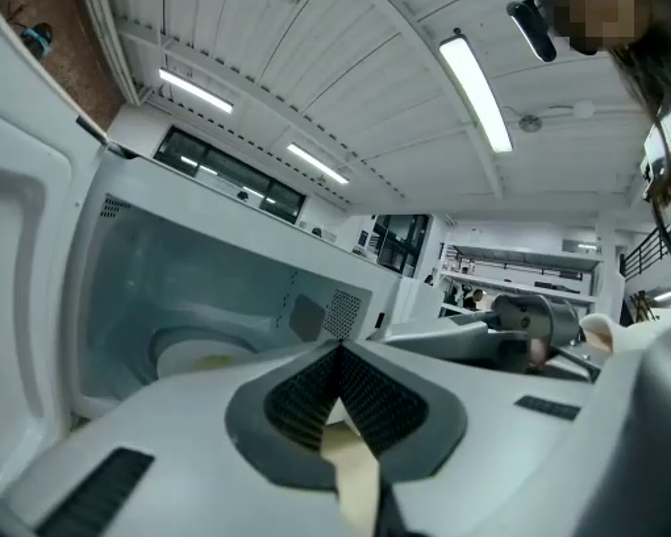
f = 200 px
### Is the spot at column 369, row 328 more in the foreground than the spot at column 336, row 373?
no

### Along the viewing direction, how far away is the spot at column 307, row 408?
8.3 cm

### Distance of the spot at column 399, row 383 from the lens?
6.8 cm

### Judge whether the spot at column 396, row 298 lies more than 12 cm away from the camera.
yes

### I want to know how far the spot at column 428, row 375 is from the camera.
7.0 cm

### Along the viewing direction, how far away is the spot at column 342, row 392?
10.5 cm

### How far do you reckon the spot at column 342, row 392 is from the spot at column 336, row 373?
1.3 cm

